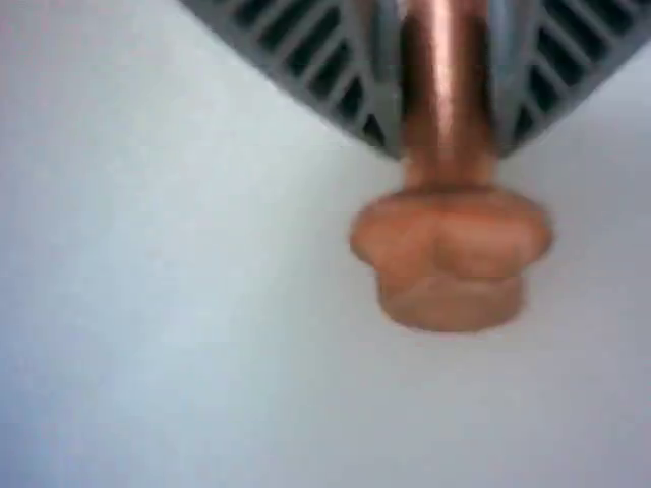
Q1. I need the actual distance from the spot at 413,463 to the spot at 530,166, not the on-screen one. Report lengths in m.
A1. 0.110 m.

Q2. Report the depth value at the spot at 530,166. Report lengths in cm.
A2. 13.6 cm.

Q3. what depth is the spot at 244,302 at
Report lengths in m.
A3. 0.143 m.

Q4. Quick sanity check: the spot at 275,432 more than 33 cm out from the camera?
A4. No.

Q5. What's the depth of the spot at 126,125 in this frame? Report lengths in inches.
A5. 4.9 in.

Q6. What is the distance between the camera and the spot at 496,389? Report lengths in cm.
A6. 15.8 cm.

